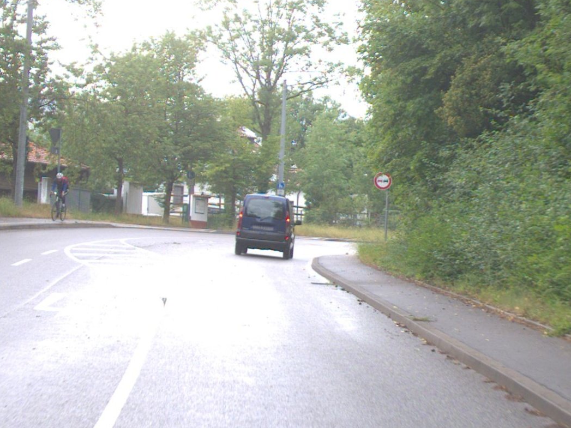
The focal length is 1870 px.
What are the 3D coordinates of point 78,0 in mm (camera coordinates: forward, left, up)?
(64922, 7137, 7323)

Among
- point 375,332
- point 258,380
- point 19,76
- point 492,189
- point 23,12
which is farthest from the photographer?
point 23,12

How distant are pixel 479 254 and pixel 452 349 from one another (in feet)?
39.4

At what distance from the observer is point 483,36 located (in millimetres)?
40644

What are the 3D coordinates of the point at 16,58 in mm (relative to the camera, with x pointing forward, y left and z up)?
(65879, 9430, 5410)

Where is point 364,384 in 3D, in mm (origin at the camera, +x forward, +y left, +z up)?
(15615, -657, -1418)

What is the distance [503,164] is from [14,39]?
122 feet

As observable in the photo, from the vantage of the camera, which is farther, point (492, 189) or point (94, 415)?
point (492, 189)

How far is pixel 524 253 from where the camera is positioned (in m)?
26.7

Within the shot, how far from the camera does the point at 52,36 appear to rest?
75.3 metres

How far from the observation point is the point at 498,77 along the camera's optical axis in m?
36.4

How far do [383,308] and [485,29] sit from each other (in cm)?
1479

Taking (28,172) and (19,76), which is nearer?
(19,76)

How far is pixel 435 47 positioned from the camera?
128 feet

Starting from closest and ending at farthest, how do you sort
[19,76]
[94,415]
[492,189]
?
[94,415] < [492,189] < [19,76]

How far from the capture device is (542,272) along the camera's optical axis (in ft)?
83.5

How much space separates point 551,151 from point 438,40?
965 centimetres

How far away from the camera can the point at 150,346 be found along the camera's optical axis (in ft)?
61.0

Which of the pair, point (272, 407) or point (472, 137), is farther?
point (472, 137)

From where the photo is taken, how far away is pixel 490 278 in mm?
29904

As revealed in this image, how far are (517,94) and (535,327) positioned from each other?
1517 cm

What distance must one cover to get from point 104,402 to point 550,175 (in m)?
15.5

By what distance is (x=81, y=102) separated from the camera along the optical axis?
244 feet
